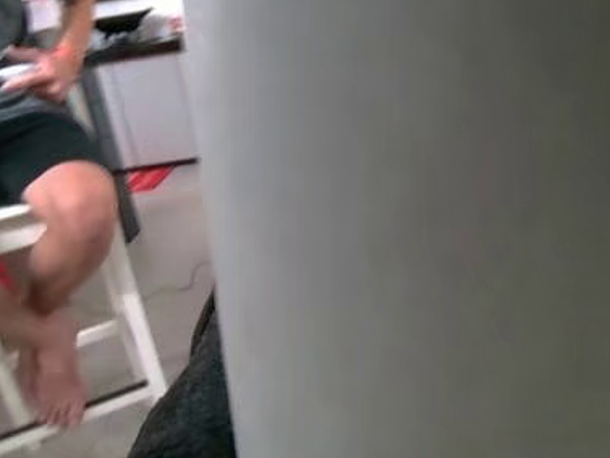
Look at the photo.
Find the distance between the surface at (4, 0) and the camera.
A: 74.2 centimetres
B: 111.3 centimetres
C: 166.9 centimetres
B: 111.3 centimetres
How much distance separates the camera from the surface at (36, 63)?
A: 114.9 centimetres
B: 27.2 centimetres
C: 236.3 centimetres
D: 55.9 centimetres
A: 114.9 centimetres
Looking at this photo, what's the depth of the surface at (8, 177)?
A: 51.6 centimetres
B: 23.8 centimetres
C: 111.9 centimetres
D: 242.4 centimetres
C: 111.9 centimetres
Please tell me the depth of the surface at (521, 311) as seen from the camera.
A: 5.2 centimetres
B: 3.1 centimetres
A: 5.2 centimetres
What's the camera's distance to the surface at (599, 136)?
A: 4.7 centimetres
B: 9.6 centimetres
A: 4.7 centimetres
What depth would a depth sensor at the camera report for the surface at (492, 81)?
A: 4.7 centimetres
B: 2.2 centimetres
A: 4.7 centimetres
